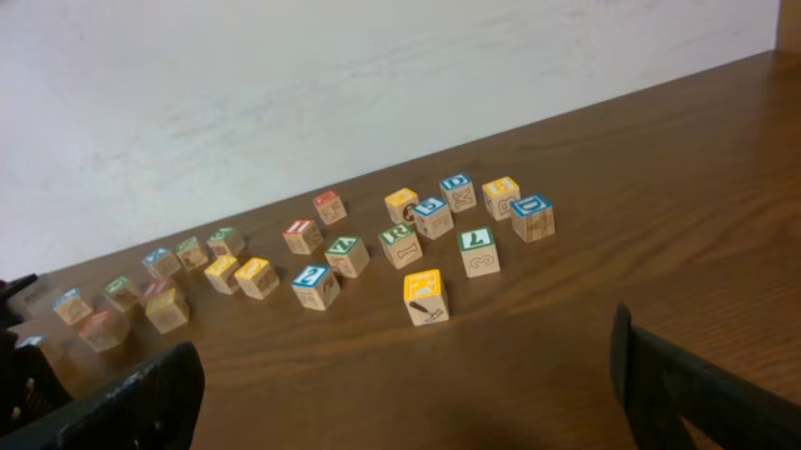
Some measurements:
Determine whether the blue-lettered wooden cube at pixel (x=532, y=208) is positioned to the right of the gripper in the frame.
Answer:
yep
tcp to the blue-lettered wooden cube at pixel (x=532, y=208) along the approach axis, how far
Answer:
0.273 m
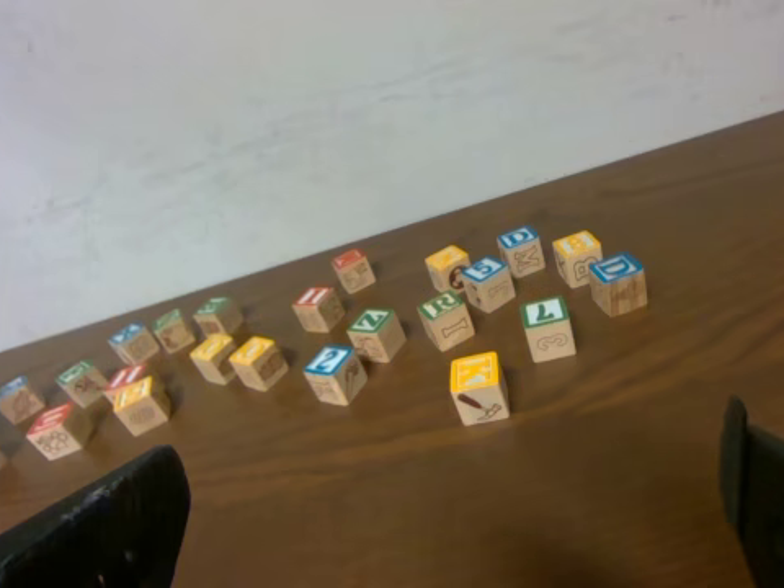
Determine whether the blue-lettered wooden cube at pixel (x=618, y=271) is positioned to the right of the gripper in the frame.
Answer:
yep
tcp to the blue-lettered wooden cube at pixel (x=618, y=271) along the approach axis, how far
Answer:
0.273 m
